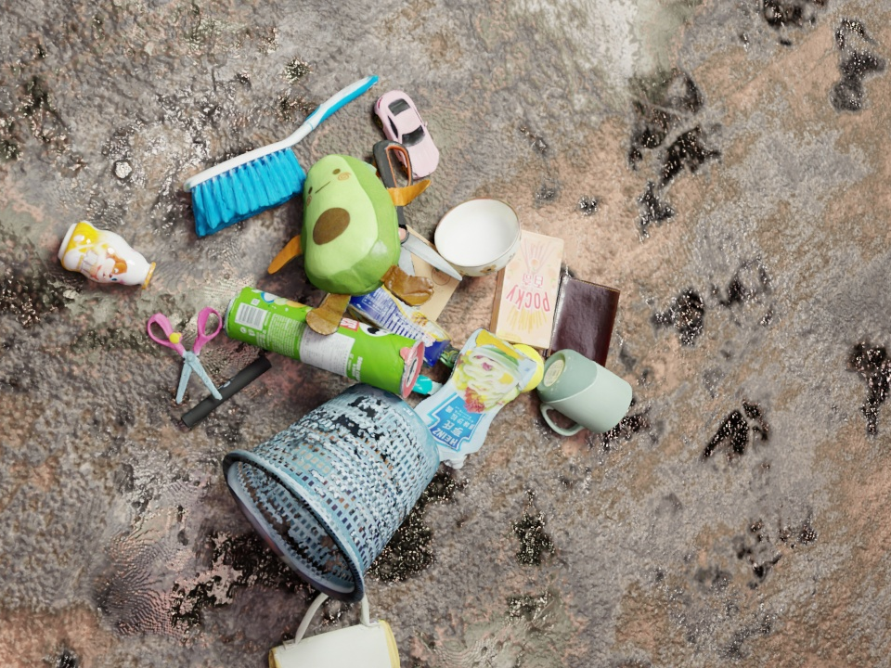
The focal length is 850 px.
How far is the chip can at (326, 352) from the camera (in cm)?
102.0
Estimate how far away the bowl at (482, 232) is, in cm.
113.8
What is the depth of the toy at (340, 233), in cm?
101.5
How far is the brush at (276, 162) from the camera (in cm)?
108.9
